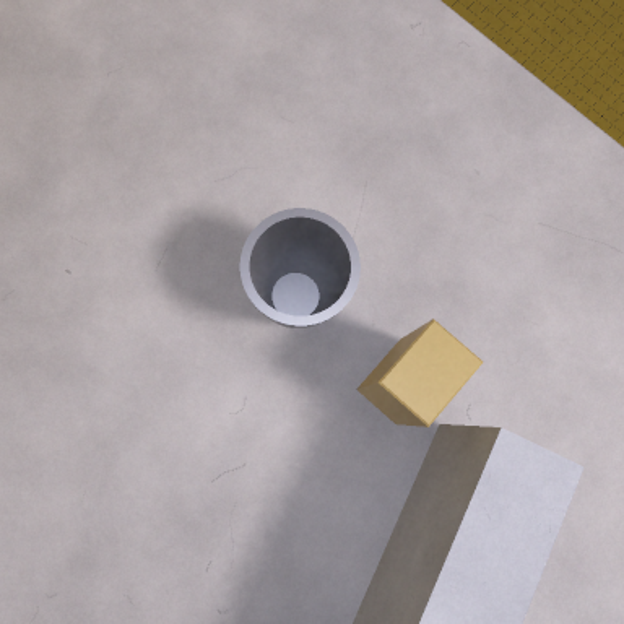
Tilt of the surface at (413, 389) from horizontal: 0°
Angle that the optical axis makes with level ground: 80°
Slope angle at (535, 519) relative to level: 0°
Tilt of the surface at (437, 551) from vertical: 0°
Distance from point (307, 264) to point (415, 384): 86 mm
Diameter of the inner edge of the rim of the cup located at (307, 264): 39 mm
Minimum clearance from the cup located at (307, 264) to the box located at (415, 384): 28 mm
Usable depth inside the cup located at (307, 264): 62 mm
